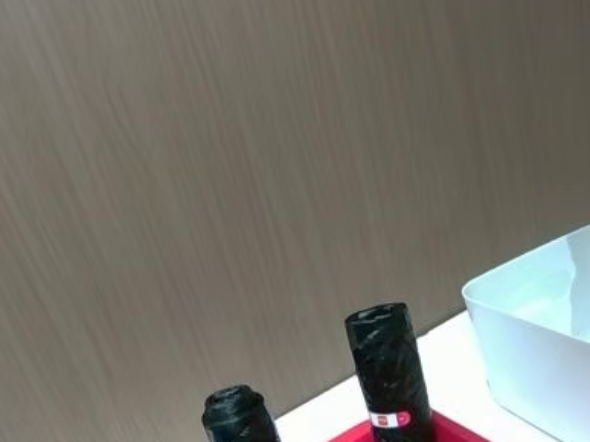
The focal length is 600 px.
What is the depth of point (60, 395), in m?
0.530
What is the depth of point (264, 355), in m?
0.620
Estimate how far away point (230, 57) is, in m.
0.548
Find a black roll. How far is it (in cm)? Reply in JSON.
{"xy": [378, 331], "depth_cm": 40.5}
